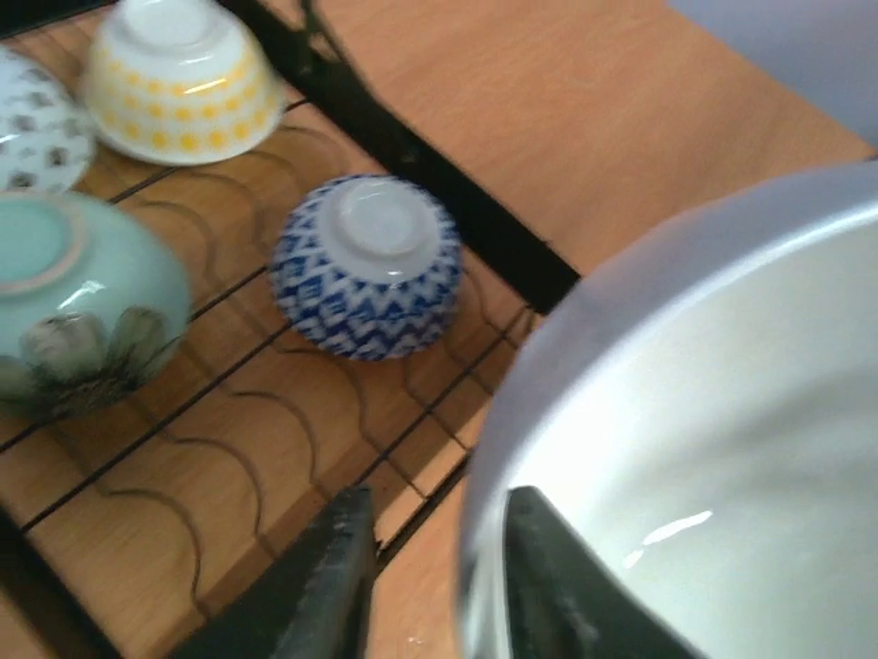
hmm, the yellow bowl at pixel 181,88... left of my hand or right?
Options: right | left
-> left
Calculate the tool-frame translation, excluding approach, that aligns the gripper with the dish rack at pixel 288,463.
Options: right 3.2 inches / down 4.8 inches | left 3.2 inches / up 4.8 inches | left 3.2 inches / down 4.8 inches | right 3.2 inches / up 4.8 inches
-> left 3.2 inches / down 4.8 inches
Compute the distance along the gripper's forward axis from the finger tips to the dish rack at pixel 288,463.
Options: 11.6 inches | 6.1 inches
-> 6.1 inches
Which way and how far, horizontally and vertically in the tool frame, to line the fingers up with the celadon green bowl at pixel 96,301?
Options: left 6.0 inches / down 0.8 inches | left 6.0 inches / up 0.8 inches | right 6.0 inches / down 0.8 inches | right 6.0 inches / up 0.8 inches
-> left 6.0 inches / down 0.8 inches
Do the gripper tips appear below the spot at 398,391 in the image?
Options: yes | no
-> yes
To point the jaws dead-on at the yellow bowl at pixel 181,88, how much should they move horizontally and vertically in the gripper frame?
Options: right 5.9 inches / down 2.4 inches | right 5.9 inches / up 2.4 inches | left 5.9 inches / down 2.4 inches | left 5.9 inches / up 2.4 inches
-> left 5.9 inches / up 2.4 inches
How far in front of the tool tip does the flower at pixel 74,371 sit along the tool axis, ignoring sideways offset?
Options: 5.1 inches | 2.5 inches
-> 5.1 inches
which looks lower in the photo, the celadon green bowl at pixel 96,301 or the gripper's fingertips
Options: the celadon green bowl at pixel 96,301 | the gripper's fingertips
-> the gripper's fingertips
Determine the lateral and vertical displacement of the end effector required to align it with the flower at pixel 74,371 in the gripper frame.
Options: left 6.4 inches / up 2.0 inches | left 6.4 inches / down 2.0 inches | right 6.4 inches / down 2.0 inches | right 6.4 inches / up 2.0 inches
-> left 6.4 inches / down 2.0 inches
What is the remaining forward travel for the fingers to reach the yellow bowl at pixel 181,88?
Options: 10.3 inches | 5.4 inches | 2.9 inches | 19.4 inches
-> 10.3 inches
